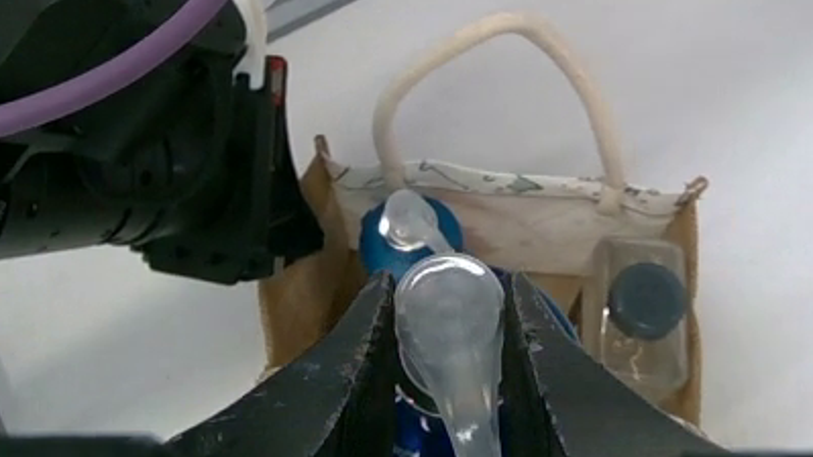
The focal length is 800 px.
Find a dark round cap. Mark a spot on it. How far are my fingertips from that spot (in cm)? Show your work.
Where the fingertips would meet: pixel (450, 283), depth ≈ 14.9 cm
Dark round cap: pixel (644, 298), depth ≈ 37.2 cm
Forward = object depth − fingertip depth = 37.2 − 14.9 = 22.3 cm
Right of the fingertips ≈ 8.5 cm
Down from the fingertips ≈ 3.8 cm
Distance = √(forward² + right² + down²) = √(22.3² + 8.5² + 3.8²) = 24.2 cm
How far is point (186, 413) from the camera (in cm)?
51.7
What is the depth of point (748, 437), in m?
0.519
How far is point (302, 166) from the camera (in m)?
0.596
